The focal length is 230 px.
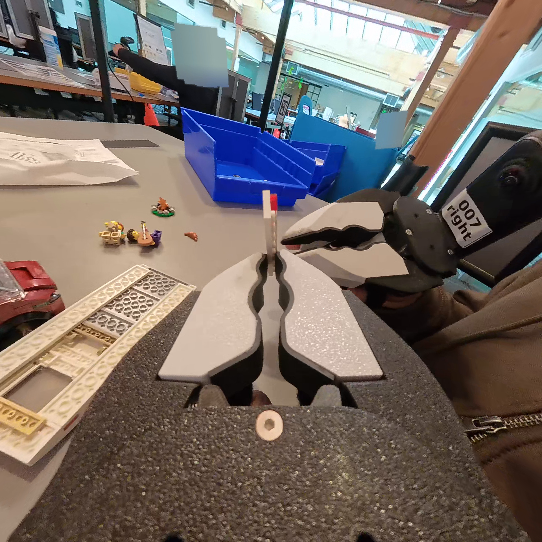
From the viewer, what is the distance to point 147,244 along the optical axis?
0.26 meters

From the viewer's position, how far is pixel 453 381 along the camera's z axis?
187 millimetres

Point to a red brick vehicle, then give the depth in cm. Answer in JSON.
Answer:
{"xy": [26, 290], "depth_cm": 15.2}

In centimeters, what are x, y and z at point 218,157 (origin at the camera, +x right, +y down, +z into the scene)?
(-14.4, -31.3, 62.7)

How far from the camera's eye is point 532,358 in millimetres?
157

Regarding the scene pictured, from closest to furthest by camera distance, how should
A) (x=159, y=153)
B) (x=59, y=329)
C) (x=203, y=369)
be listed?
(x=203, y=369) < (x=59, y=329) < (x=159, y=153)

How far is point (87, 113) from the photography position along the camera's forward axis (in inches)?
122.46

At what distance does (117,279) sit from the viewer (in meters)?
0.21

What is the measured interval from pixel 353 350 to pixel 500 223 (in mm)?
165

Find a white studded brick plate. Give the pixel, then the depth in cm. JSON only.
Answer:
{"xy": [88, 328], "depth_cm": 16.9}

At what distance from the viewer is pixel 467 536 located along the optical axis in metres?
0.04

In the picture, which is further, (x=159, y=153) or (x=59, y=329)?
(x=159, y=153)

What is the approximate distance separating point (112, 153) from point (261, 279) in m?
0.52

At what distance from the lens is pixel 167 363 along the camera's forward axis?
6.7cm

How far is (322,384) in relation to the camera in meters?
0.07

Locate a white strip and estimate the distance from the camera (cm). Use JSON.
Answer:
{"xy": [269, 223], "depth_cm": 10.7}

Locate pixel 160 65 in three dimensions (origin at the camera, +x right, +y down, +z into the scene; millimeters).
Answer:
(-795, -1482, 1636)

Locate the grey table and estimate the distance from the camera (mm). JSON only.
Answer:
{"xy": [73, 211], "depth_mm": 287}

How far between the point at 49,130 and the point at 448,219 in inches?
27.84

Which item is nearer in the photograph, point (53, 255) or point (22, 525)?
point (22, 525)

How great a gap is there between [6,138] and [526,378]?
71.6 cm
